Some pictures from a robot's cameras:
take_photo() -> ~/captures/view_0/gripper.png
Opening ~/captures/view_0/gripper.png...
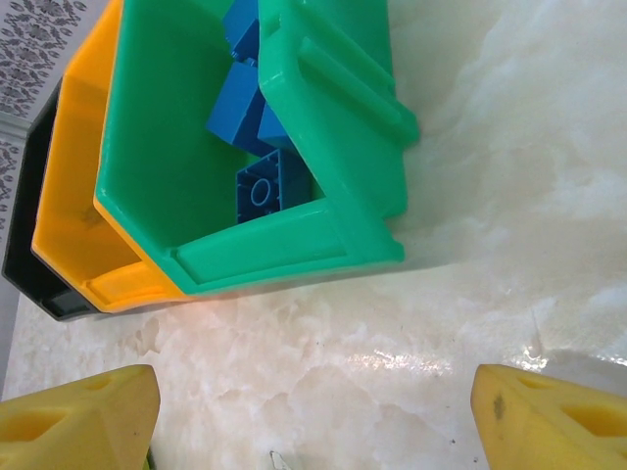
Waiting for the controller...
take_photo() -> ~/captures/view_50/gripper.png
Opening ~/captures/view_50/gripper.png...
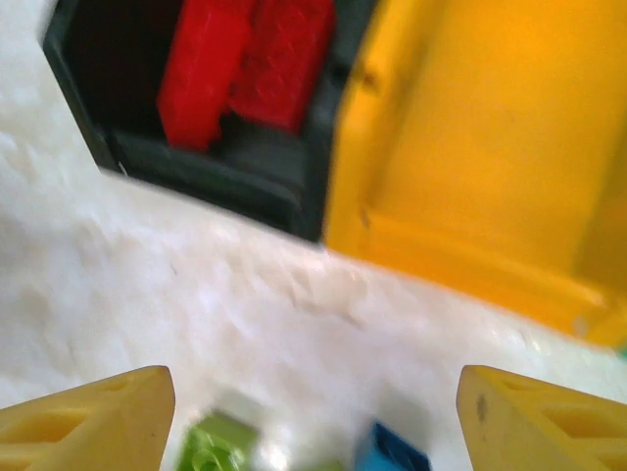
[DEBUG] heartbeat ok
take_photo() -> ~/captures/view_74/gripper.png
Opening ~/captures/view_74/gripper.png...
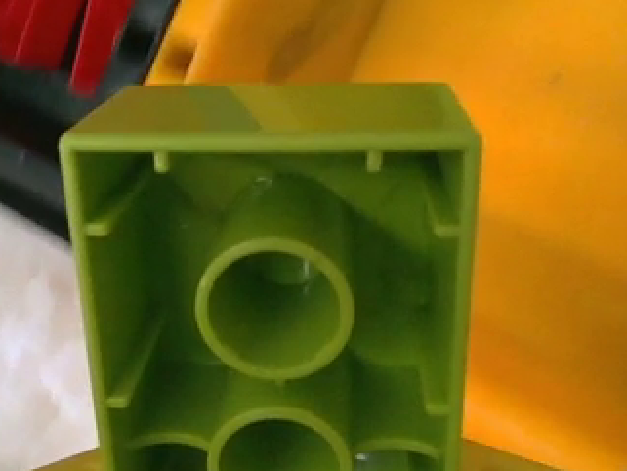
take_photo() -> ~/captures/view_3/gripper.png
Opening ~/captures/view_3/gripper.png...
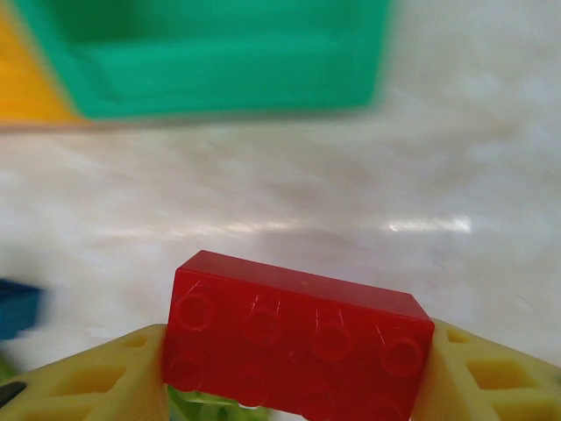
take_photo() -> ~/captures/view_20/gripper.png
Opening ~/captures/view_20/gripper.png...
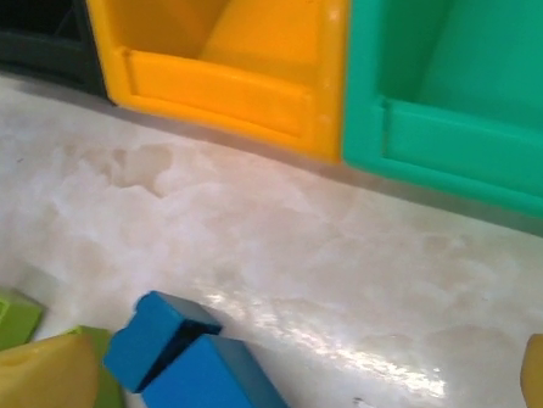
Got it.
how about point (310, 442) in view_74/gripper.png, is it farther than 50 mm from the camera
yep
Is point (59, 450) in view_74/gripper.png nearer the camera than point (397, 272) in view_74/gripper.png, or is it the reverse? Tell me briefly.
Going with point (397, 272) in view_74/gripper.png.
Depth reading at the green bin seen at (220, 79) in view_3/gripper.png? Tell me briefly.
The green bin seen at (220, 79) in view_3/gripper.png sits about 126 mm away.
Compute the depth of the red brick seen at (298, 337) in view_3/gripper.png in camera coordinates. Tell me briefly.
Estimated at 74 mm.
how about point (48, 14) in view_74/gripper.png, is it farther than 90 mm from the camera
yep
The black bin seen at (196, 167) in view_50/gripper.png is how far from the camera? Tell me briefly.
It's roughly 167 mm from the lens.
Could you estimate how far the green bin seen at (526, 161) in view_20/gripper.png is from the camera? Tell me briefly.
The depth is 139 mm.
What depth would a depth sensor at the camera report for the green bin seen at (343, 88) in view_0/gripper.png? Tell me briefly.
Close to 113 mm.
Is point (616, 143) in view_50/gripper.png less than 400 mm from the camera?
yep
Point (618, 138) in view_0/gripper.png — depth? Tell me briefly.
Depth: 110 mm.
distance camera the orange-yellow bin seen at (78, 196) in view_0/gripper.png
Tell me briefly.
It's about 270 mm away.
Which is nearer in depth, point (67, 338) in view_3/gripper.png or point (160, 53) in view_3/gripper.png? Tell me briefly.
Looks like point (160, 53) in view_3/gripper.png.
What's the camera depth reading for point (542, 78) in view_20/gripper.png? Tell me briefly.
184 mm or so.
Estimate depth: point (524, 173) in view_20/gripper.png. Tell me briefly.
That's 141 mm.
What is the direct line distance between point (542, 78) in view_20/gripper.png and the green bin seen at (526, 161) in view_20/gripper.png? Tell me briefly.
Around 67 mm, point to point.
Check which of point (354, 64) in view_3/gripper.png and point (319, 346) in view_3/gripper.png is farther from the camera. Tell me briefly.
Point (354, 64) in view_3/gripper.png, it's more distant.
